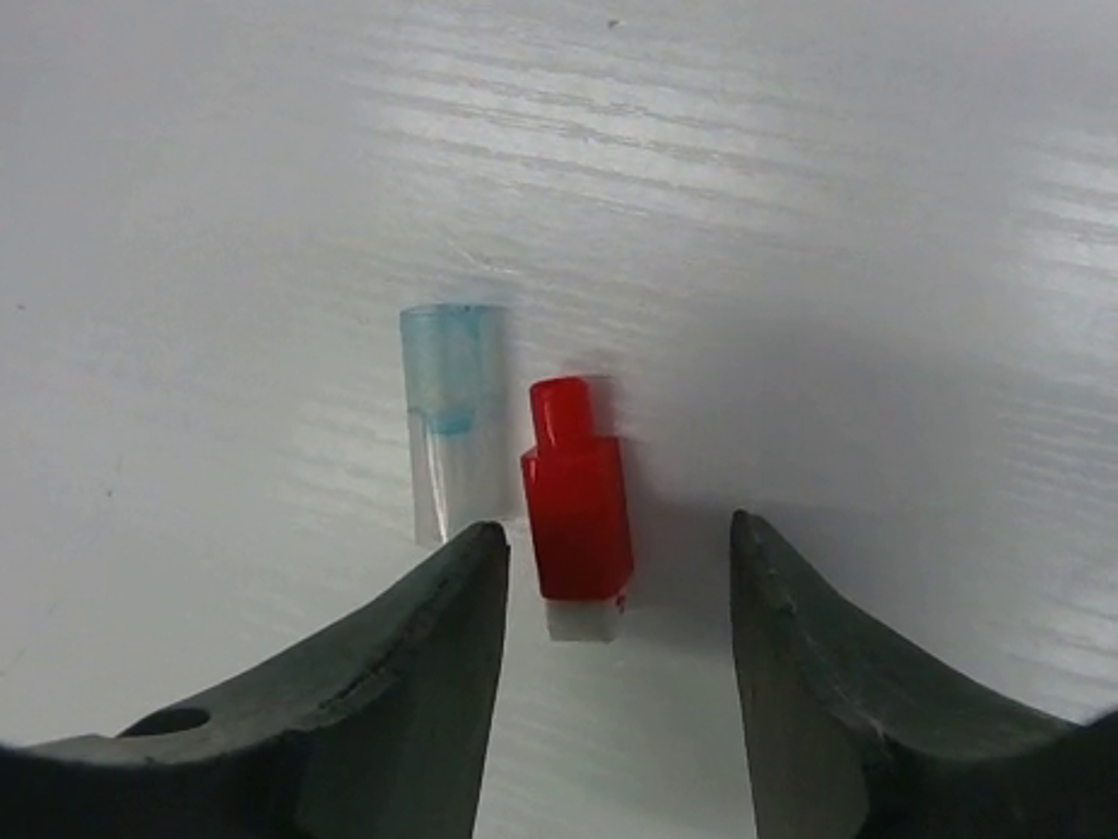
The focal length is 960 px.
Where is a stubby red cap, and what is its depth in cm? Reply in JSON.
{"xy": [577, 519], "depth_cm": 14.7}
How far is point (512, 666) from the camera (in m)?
0.170
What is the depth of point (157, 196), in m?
0.167
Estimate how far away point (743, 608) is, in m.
0.121
